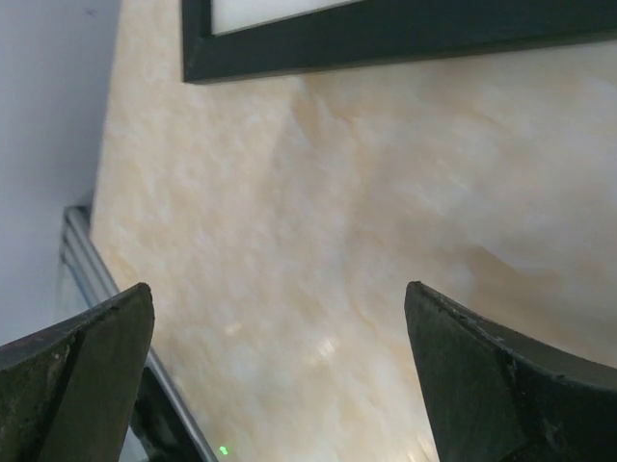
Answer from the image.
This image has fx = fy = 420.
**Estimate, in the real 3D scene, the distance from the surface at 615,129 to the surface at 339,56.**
about 9.5 cm

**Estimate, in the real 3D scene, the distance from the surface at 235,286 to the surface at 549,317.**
about 16.4 cm

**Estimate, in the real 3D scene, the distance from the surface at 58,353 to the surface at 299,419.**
about 16.2 cm

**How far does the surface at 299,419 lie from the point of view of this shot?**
about 21.9 cm

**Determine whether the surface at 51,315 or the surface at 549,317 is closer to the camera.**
the surface at 549,317

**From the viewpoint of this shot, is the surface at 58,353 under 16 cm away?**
yes

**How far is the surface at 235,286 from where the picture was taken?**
about 24.3 cm

